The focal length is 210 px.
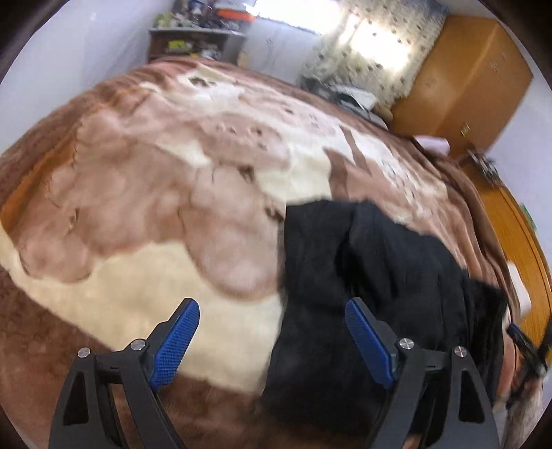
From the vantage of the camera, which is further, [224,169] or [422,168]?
[422,168]

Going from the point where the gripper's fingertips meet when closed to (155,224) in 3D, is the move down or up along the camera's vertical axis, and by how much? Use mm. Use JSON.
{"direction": "up", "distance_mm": 60}

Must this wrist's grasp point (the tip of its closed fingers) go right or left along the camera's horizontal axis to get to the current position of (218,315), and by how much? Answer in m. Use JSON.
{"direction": "left", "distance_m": 0.067}

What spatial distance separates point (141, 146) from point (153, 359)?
391 millimetres

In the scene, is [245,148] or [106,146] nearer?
[106,146]

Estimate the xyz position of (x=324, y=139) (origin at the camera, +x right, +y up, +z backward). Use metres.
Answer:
(0.165, 0.337, -0.629)

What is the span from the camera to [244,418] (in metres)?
0.183

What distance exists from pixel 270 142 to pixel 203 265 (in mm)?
366

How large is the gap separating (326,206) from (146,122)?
0.433 m

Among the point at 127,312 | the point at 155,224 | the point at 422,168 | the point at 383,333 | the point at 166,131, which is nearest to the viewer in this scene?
the point at 383,333

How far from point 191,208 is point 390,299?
1.059 ft

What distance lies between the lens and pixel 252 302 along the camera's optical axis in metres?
0.270

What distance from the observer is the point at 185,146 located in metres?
0.371

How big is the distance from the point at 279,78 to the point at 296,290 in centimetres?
196.6

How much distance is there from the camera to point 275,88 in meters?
0.815

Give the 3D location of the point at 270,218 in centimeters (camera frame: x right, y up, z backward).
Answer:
(-0.5, 4.1, -36.4)

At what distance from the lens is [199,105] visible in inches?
19.51

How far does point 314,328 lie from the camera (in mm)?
244

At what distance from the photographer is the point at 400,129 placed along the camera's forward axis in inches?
51.89

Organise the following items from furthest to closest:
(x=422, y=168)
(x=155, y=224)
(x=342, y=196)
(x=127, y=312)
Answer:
1. (x=422, y=168)
2. (x=342, y=196)
3. (x=155, y=224)
4. (x=127, y=312)

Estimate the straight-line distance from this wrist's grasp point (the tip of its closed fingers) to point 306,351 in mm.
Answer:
134

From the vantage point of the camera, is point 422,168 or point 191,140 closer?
point 191,140

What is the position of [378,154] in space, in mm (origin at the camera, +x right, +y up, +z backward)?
(443, 370, -769)

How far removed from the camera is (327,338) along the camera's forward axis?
0.776ft

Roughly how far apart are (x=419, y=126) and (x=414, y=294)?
1.501 m

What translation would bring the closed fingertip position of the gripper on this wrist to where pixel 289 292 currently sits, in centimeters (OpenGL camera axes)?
(2.0, -2.9, -13.9)

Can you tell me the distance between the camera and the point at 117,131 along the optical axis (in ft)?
0.996
